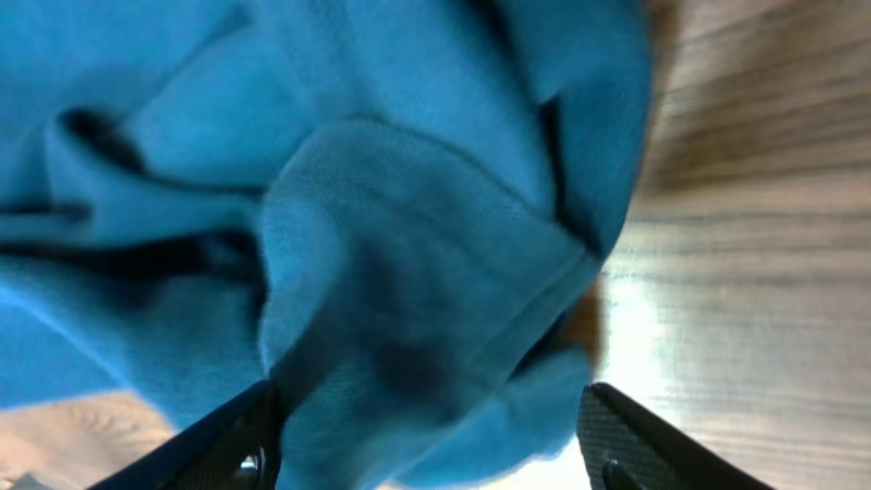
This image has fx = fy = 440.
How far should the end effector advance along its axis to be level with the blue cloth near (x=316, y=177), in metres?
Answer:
0.033
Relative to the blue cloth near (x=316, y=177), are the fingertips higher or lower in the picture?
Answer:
lower
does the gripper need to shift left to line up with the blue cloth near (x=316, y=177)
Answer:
yes
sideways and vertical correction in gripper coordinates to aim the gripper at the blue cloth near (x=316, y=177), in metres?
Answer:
left: 0.028; up: 0.041
